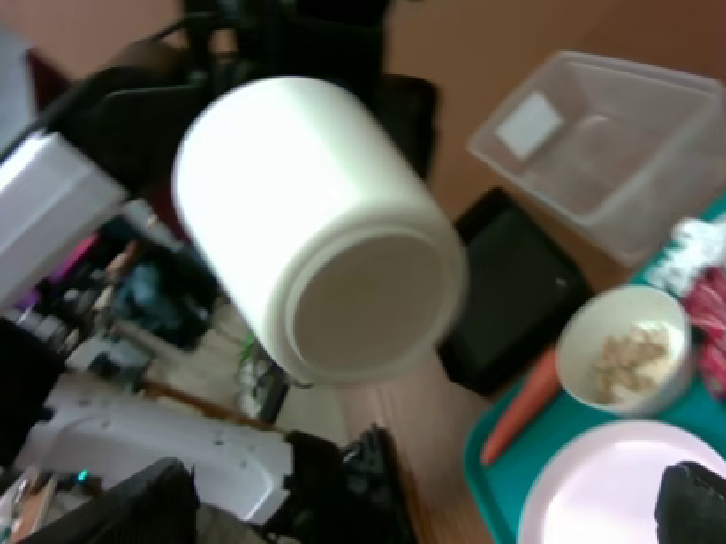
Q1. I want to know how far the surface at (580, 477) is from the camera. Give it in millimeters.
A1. Roughly 467 mm.

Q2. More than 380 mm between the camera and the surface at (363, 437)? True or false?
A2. True.

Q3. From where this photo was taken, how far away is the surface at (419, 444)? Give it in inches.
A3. Roughly 25.7 in.

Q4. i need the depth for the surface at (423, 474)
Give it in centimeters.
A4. Roughly 62.0 cm.

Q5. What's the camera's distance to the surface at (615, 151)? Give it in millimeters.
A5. Roughly 703 mm.

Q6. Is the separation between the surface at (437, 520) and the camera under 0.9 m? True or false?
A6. True.

